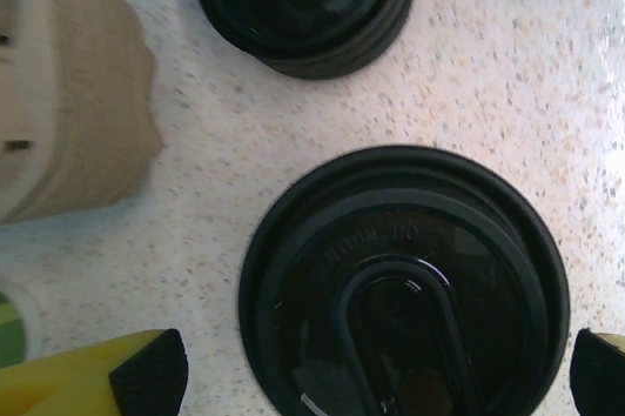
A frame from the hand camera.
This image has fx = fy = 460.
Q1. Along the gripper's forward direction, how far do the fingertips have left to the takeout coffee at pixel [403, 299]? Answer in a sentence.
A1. The axial distance from the jaws to the takeout coffee at pixel [403, 299] is 1.9 cm.

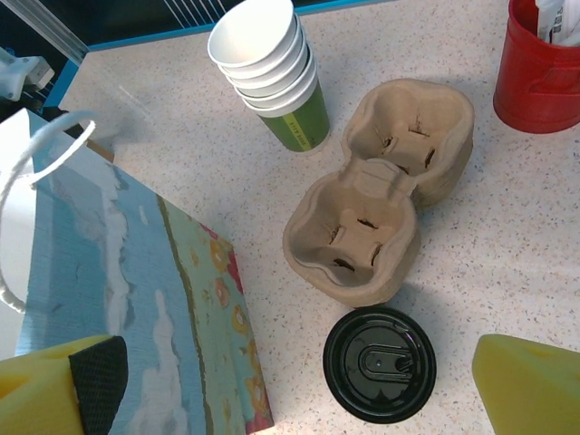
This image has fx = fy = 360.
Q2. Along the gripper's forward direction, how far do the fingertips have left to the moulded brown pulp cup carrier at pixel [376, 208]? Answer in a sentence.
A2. The axial distance from the jaws to the moulded brown pulp cup carrier at pixel [376, 208] is 22.2 cm.

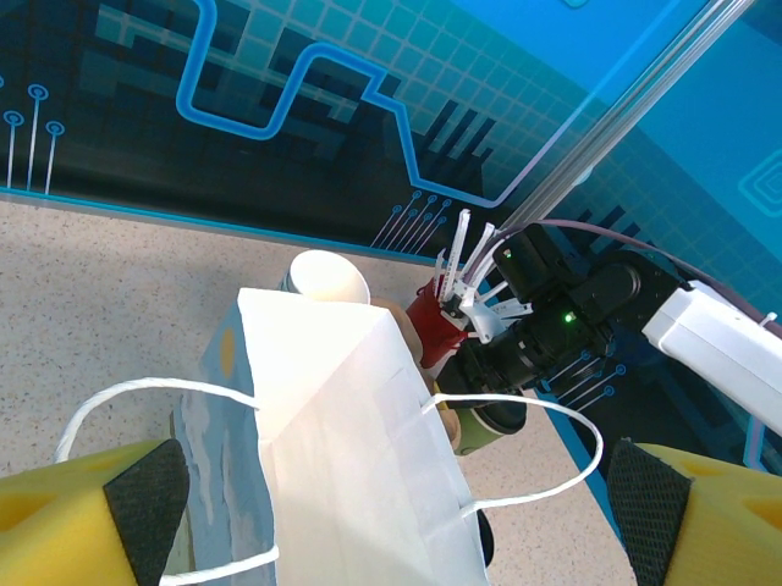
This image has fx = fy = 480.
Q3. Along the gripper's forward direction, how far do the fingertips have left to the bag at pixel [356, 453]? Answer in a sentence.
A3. The axial distance from the jaws to the bag at pixel [356, 453] is 19.0 cm.

